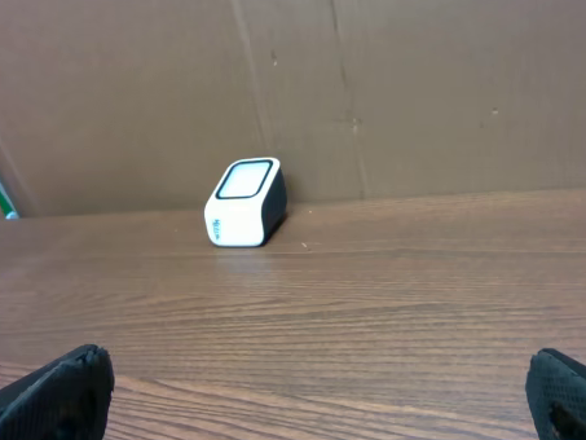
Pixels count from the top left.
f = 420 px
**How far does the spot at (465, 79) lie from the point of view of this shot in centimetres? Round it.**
~53 cm

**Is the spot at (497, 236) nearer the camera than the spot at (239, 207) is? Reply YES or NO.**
YES

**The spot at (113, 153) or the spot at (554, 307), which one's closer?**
the spot at (554, 307)

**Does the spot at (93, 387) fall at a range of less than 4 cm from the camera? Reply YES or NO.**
NO

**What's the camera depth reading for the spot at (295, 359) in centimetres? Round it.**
~37 cm

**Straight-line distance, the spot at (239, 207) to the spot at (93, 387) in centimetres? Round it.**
~48 cm

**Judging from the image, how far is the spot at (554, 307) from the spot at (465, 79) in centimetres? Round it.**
~32 cm

